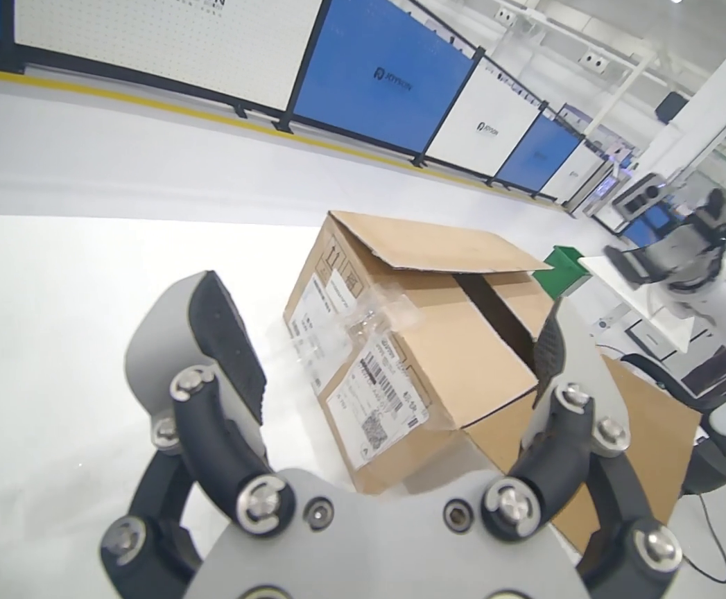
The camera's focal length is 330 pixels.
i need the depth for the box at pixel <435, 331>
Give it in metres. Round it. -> 0.3 metres
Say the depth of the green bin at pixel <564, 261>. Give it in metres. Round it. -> 1.9 metres
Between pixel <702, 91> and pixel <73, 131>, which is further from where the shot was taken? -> pixel <702, 91>
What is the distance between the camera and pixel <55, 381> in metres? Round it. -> 0.3 metres
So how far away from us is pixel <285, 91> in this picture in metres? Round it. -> 2.3 metres
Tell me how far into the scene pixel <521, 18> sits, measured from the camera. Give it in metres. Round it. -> 5.1 metres
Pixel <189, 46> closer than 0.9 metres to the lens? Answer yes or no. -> no
